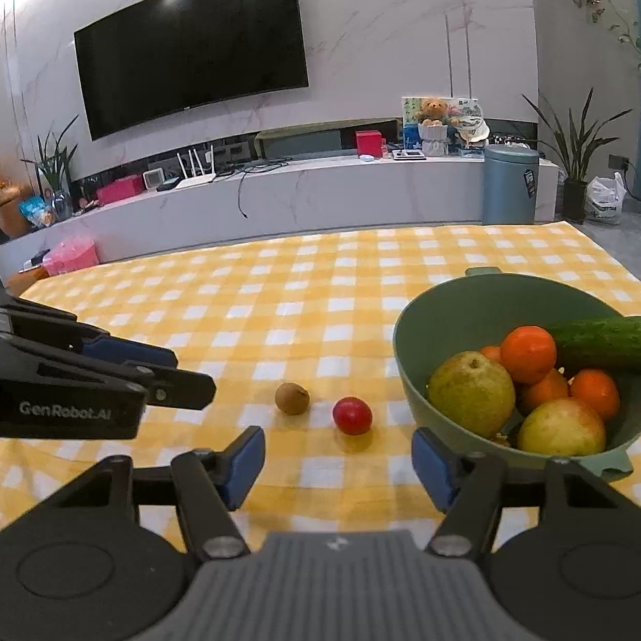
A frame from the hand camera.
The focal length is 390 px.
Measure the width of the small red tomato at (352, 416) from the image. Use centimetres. Around 3.0 cm, I'd say.
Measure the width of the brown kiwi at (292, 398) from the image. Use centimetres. Around 2.9 cm, I'd say.
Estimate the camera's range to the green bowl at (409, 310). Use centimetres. Its depth is about 28.4 cm.
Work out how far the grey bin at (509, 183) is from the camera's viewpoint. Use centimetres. It's roughly 143.1 cm from the lens.
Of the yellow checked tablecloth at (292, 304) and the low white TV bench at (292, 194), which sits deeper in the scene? The low white TV bench, by depth.
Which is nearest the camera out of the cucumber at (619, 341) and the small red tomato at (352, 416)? Looks like the cucumber.
